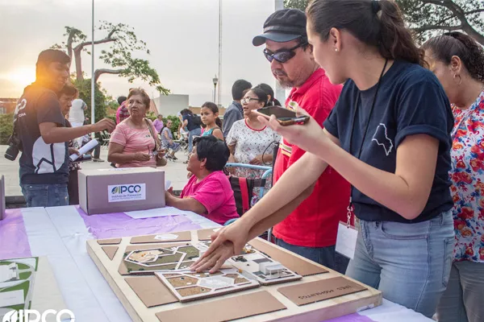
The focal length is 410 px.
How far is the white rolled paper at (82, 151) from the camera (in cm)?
272.1
